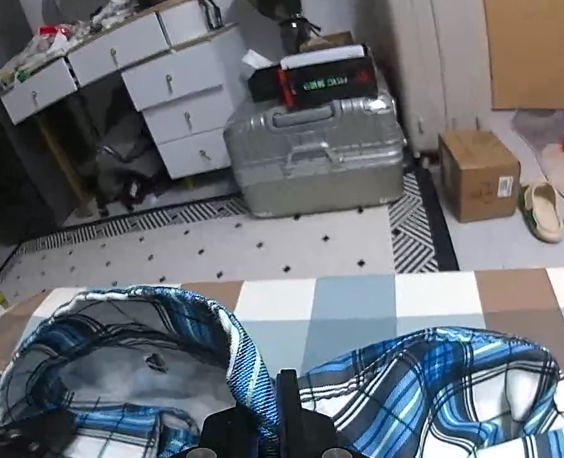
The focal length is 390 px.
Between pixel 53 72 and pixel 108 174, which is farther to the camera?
pixel 108 174

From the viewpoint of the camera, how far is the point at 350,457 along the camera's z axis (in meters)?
0.073

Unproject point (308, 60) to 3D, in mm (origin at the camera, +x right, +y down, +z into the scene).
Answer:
(63, -401, 862)

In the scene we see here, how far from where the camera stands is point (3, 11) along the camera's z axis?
3.859ft

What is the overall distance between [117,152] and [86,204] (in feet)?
1.082

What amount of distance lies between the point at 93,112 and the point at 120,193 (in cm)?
44.1

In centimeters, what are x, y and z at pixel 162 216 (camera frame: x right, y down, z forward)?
(-40.9, -5.0, 129.8)

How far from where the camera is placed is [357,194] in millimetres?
1008

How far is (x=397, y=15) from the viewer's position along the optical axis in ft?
2.882

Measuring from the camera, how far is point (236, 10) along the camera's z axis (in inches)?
48.16

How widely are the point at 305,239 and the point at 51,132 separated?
1.142 meters

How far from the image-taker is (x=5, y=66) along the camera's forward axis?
1154 millimetres

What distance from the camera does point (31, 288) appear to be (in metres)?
1.183

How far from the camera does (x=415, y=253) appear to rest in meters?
0.862

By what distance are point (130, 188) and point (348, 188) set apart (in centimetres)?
83.9

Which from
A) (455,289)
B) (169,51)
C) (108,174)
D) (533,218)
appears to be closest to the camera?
(455,289)

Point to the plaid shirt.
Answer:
(445, 390)

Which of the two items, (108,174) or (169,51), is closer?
(169,51)
